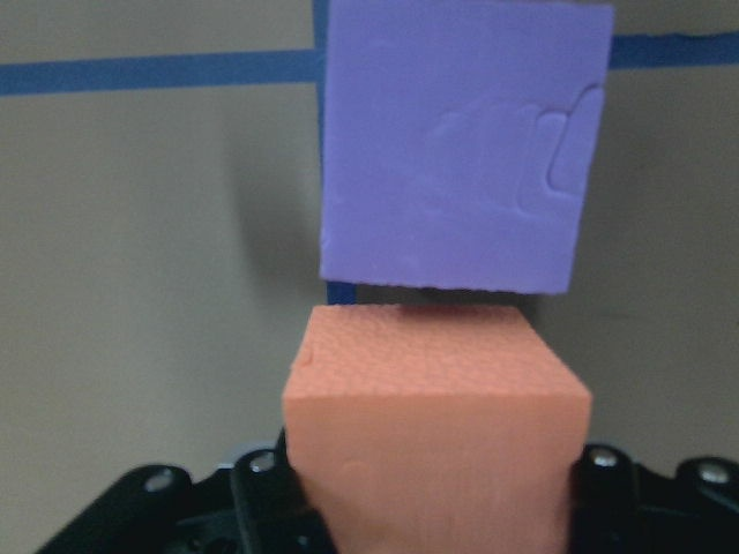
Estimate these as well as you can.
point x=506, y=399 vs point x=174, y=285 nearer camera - point x=506, y=399
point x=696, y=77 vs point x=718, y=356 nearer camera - point x=696, y=77
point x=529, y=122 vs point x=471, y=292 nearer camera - point x=529, y=122
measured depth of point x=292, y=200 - 18 cm
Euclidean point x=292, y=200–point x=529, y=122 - 9 cm
